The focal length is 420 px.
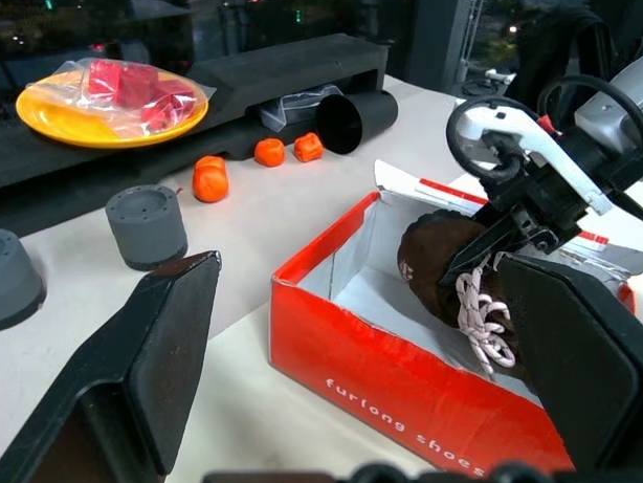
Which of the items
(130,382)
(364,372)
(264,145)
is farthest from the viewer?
(264,145)

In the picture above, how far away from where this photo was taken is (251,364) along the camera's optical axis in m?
0.29

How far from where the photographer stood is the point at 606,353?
6.4 centimetres

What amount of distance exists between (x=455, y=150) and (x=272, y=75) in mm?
346

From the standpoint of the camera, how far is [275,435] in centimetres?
25.5

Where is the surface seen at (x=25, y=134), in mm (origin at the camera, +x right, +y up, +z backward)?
(-304, 110, -427)

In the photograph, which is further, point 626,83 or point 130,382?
point 626,83

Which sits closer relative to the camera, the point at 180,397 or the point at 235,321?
the point at 180,397

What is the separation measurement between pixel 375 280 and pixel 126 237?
0.21 m

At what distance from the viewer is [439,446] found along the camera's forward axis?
0.22m

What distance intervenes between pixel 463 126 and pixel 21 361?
1.145 ft

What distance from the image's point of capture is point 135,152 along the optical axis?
47.2cm

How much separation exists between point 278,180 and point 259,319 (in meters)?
0.23

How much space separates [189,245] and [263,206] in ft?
0.32

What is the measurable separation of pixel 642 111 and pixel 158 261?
0.36 metres

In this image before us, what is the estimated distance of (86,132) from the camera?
1.325 feet

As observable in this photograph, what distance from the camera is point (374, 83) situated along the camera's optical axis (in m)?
0.62

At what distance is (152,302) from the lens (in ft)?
0.23

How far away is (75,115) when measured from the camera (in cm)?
41.4

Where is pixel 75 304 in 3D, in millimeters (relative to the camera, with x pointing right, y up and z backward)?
(-212, -55, -358)

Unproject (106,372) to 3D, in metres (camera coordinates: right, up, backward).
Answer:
(-0.031, -0.019, -0.059)

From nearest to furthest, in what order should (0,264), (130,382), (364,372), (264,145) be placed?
(130,382) < (364,372) < (0,264) < (264,145)
